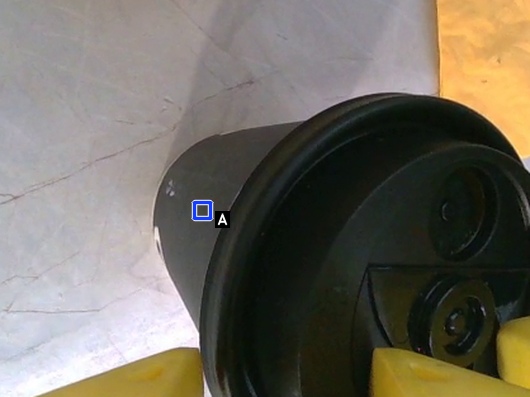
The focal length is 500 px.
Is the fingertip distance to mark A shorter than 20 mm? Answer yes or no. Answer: No.
